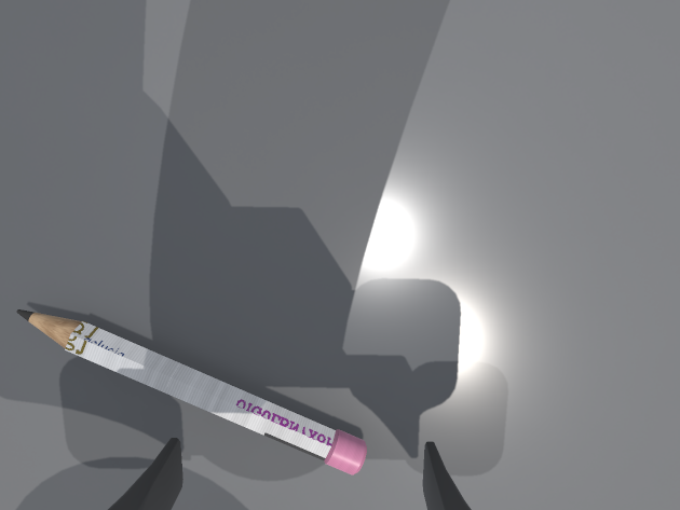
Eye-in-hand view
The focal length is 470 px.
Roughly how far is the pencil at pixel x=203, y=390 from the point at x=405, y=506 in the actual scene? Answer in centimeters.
Approximately 6.8 cm
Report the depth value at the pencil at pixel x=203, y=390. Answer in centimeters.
Approximately 12.0 cm
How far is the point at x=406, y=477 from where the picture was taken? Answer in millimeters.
Approximately 134 mm
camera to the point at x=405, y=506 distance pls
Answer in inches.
Approximately 5.3 in
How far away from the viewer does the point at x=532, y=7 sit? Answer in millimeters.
Approximately 110 mm
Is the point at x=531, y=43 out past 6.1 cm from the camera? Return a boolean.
True
